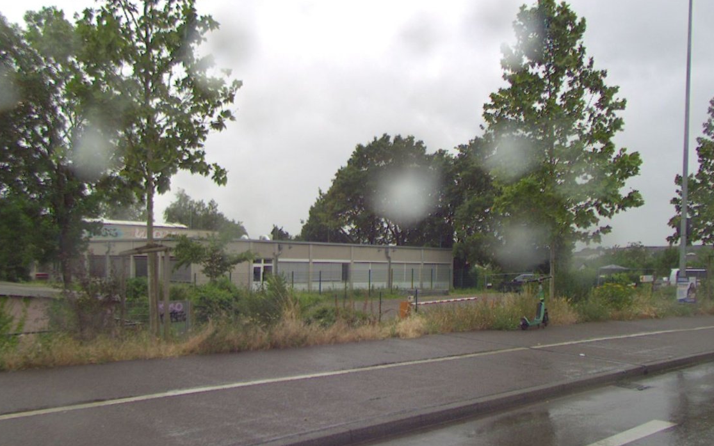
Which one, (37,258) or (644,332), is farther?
(37,258)

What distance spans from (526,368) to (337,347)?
298 centimetres

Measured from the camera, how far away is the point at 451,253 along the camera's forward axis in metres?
64.9

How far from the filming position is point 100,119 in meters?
8.78

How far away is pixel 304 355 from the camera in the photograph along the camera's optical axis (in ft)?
30.6

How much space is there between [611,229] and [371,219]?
187 ft

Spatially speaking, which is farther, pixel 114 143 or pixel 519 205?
pixel 519 205

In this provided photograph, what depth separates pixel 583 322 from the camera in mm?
16867

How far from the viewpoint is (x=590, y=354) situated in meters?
11.2

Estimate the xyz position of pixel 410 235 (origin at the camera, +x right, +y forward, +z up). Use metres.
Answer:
(6.50, 80.80, -1.57)

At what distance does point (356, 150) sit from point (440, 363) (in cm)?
6832

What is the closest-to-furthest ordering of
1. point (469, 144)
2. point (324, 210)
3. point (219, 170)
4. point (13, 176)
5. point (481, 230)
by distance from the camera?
point (219, 170), point (13, 176), point (481, 230), point (469, 144), point (324, 210)

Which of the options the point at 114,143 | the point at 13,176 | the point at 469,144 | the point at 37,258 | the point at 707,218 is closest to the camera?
the point at 114,143

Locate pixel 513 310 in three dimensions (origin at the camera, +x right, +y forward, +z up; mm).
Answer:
(3624, 15095, -1981)

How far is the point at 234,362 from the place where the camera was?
27.8ft

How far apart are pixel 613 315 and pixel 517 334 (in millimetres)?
6525

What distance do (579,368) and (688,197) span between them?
50.2 ft

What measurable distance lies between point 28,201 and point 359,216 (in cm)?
5028

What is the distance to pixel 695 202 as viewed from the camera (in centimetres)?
2736

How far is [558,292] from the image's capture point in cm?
1976

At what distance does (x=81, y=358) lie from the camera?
797 centimetres

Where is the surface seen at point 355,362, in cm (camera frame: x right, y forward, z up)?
(-3, 895, -191)

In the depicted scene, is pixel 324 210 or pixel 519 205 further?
pixel 324 210
